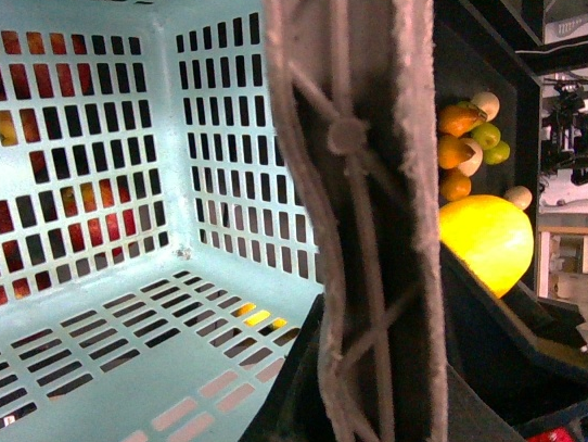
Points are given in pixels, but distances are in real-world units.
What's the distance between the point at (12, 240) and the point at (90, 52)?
About 13.1 cm.
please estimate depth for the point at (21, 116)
Maybe 26.9 cm.
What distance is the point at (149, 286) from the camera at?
It's 34.2 cm away.
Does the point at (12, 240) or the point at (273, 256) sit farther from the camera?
The more distant is the point at (273, 256).
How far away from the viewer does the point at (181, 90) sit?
It's about 32.2 cm away.
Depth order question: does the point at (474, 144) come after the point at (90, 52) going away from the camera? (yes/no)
yes
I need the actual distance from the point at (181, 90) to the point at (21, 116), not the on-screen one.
I get 10.5 cm.
